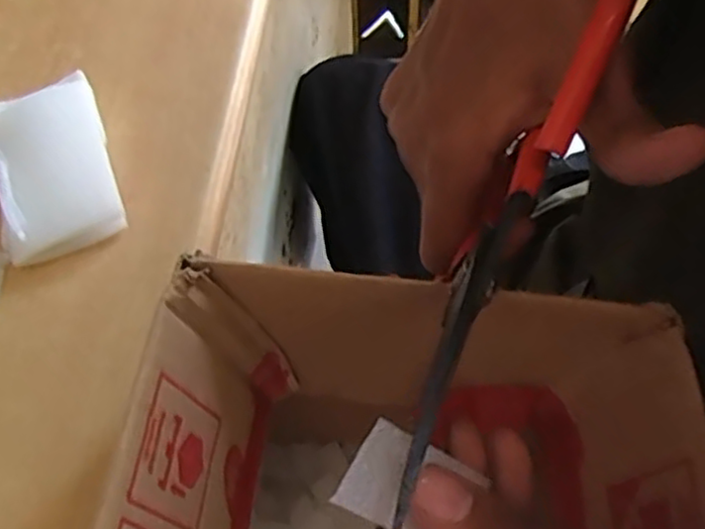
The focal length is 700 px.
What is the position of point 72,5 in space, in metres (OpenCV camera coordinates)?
(-0.164, -0.152, 0.401)

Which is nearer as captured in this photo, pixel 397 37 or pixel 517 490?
pixel 517 490

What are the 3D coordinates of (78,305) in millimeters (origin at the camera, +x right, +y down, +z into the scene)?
(-120, 18, 300)

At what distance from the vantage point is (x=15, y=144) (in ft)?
1.07

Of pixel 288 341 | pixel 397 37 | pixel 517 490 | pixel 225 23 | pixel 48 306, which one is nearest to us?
pixel 517 490

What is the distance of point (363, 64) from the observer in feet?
2.31

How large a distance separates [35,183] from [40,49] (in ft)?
0.38

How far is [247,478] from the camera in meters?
0.26

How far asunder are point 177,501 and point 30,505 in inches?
3.07

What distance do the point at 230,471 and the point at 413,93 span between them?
0.16m

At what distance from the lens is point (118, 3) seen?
399mm

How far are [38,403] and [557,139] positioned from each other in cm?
22.2

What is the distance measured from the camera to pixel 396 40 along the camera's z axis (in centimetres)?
145.1

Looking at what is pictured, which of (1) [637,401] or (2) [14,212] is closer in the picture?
(1) [637,401]

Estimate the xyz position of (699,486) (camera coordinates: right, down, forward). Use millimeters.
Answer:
(103, 66, 212)

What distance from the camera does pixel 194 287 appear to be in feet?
0.76

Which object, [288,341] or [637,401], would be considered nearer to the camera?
[637,401]

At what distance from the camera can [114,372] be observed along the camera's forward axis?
286 mm

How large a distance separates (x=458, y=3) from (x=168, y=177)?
15.7 centimetres

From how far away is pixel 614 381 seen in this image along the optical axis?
0.25 metres

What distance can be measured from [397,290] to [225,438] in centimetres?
8.3

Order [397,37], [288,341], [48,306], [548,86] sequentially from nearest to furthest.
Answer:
[548,86]
[288,341]
[48,306]
[397,37]

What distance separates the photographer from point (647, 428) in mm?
236
